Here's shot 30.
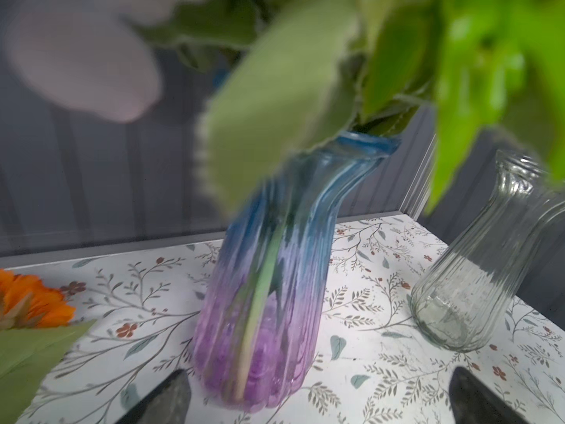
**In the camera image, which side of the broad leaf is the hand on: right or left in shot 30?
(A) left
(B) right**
(B) right

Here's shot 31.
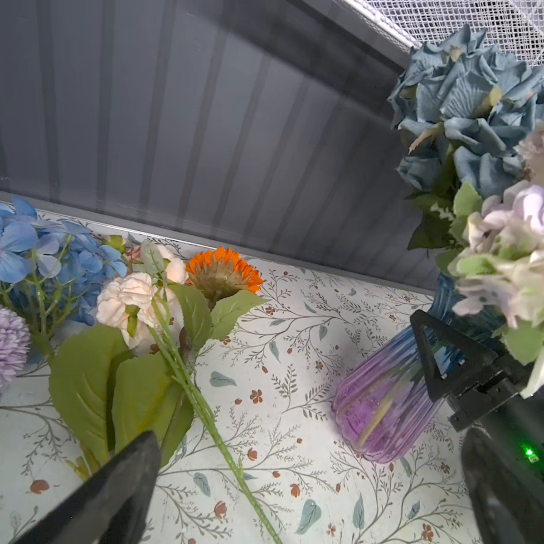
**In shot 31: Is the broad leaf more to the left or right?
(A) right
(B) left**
(B) left

